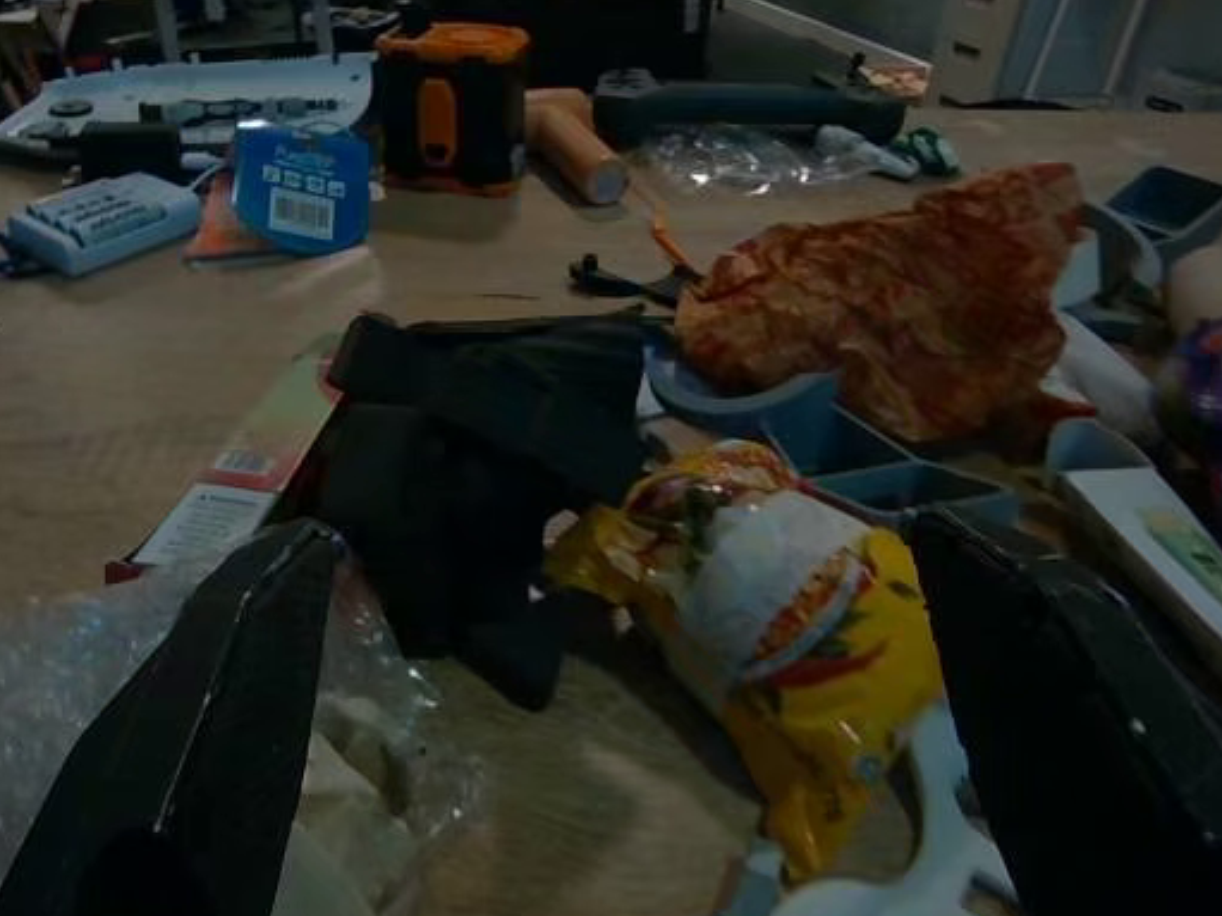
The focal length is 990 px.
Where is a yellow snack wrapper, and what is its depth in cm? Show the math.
Pixel: (785, 608)
Endpoints: (656, 473), (891, 762)
Apparent size = sqrt((891 - 656)^2 + (762 - 473)^2) = 372 px
Physical size: about 9.3 cm
Distance = focal length * physical size / apparent size = 990 * 9.3 / 372 = 24.8 cm
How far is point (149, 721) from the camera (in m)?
0.072
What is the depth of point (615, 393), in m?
0.369
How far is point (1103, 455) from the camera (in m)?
0.339
